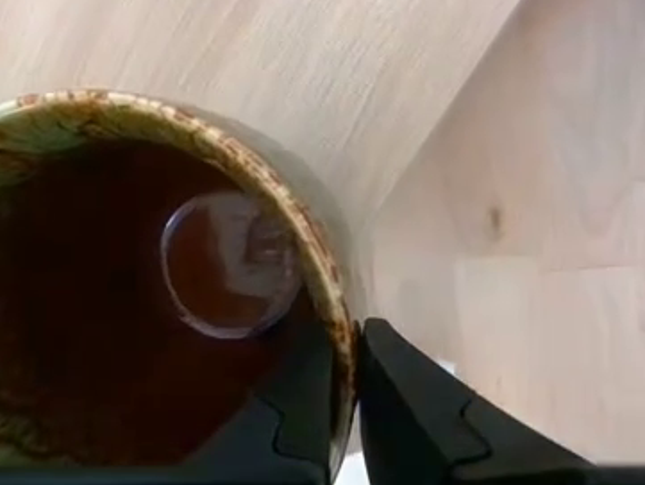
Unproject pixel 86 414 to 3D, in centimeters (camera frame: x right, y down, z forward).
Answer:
(-6.4, 4.7, 15.2)

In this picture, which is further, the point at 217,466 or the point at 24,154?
the point at 24,154

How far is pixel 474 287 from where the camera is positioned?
34.0 centimetres

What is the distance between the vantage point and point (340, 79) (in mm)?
201

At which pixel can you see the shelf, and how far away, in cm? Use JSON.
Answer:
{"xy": [245, 29], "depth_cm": 20.8}

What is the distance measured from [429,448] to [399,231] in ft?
0.945

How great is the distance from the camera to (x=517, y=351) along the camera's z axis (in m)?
0.338

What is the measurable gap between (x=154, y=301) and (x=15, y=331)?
0.052m

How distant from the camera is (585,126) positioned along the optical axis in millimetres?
313

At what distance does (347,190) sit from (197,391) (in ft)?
0.280

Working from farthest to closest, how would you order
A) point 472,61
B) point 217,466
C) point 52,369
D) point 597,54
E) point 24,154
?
1. point 597,54
2. point 472,61
3. point 52,369
4. point 24,154
5. point 217,466

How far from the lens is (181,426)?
16.0cm

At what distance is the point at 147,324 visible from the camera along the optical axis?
18.8cm

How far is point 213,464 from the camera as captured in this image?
55 millimetres

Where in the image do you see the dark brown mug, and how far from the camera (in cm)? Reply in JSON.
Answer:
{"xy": [97, 280], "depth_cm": 17.6}

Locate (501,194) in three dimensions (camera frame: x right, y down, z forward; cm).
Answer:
(9.9, -2.7, 32.9)

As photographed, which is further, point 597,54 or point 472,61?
point 597,54

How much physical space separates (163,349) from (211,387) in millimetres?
22

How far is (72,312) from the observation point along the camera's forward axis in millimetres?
166
